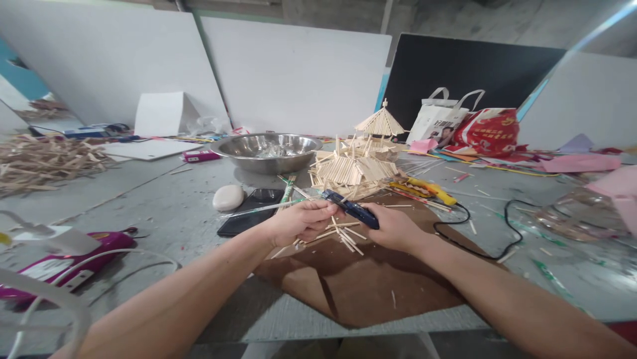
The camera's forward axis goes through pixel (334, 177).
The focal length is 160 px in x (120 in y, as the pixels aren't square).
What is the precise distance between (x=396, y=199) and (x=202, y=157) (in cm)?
66.7

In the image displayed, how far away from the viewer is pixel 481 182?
55.7cm

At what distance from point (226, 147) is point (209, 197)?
0.20m

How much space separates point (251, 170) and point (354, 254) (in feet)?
1.36

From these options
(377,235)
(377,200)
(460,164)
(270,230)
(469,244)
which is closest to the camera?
(270,230)

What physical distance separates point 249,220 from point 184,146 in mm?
624

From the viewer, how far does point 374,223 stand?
9.27 inches

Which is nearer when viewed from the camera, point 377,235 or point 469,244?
point 377,235

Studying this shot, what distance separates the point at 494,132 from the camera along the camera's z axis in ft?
2.33

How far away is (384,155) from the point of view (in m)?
0.55

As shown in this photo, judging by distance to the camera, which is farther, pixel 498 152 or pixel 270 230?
pixel 498 152

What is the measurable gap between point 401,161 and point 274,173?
0.52 metres

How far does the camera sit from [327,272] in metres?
0.24

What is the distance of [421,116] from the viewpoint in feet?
2.75

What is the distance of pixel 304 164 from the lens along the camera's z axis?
1.667ft

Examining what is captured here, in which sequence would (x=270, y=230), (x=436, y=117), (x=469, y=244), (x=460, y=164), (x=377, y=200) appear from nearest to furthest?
(x=270, y=230)
(x=469, y=244)
(x=377, y=200)
(x=460, y=164)
(x=436, y=117)

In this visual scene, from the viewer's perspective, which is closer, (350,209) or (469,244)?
(350,209)

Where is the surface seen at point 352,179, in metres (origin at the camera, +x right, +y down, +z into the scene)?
(0.038, 0.005, 0.342)

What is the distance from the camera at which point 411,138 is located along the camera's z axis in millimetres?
899

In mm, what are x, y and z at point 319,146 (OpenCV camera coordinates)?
(-51, -140, 519)

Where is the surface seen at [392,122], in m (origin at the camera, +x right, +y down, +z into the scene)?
(0.188, -0.242, 0.519)

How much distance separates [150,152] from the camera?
0.57m

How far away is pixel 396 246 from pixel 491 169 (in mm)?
759
